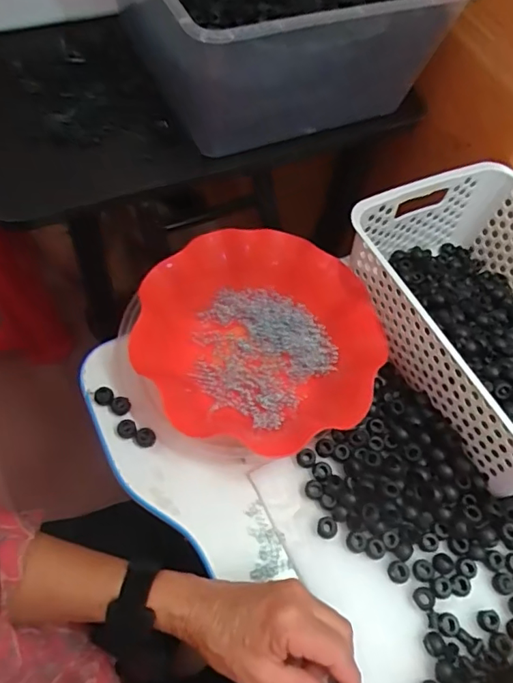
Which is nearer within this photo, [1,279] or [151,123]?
[151,123]

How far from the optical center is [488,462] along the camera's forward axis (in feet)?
1.472

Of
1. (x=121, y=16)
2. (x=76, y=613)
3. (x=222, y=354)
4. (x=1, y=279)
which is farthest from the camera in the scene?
(x=1, y=279)

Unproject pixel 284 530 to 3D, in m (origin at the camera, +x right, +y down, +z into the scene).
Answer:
(0.025, 0.167, 0.458)

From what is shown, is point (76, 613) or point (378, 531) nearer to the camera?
point (76, 613)

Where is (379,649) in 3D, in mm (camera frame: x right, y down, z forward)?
(99, 247, 416)

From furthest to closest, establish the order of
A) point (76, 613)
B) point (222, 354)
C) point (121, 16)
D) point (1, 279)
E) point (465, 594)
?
1. point (1, 279)
2. point (121, 16)
3. point (222, 354)
4. point (465, 594)
5. point (76, 613)

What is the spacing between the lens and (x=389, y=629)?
42.2 cm

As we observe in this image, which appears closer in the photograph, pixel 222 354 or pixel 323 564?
pixel 323 564

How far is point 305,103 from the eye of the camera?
21.78 inches

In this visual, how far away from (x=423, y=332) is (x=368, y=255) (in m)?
0.096

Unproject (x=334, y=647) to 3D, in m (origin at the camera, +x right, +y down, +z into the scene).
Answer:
(0.054, 0.213, 0.361)

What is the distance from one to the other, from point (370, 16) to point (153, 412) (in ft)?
1.296

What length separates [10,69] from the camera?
53.0cm

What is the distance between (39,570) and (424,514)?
12.43 inches

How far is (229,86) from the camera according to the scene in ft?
1.536

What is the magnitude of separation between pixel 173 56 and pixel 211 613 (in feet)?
1.507

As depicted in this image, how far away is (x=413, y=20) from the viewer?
46.9 centimetres

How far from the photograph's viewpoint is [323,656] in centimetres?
35.7

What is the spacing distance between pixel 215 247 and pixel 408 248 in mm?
231

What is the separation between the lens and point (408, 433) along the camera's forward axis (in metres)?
0.483

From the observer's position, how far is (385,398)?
51.1cm

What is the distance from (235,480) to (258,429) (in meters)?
0.051
